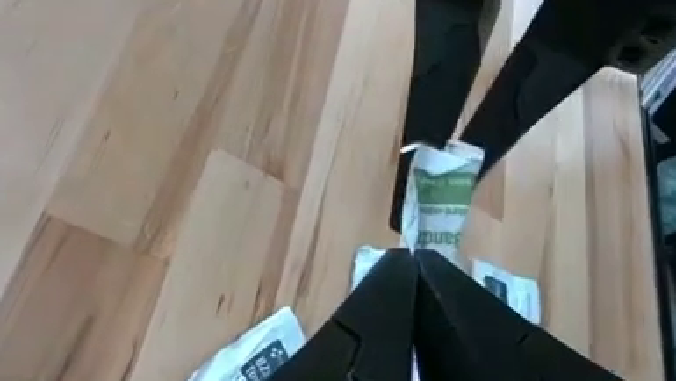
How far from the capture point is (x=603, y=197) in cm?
41.0

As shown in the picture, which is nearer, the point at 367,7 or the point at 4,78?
the point at 4,78

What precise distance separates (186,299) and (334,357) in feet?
0.484

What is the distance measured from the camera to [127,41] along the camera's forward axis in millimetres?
215

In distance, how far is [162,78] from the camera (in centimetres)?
22.0

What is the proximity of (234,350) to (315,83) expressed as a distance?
12.7 cm

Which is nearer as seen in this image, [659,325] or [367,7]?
[367,7]

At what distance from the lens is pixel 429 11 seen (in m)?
0.134

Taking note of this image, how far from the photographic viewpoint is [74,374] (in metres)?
0.174

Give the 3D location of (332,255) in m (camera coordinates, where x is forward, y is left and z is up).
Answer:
(0.246, 0.002, -0.028)

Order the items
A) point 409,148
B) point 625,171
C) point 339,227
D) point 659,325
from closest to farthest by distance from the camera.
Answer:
point 409,148, point 339,227, point 659,325, point 625,171

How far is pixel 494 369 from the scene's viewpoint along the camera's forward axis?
63mm

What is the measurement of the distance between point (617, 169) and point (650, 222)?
5.4 cm

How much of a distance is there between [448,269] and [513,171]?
0.886ft

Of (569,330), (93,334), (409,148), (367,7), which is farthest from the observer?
(569,330)

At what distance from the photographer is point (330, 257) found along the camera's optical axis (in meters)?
0.245

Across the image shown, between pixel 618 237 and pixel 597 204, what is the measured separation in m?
0.032

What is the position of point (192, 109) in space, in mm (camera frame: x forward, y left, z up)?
(224, 57, 31)

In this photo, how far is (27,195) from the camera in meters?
0.180

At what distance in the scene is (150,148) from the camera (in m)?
0.209

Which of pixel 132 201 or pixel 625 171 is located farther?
pixel 625 171

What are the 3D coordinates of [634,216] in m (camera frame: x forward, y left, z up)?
(0.434, -0.232, -0.021)

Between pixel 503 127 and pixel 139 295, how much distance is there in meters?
0.130
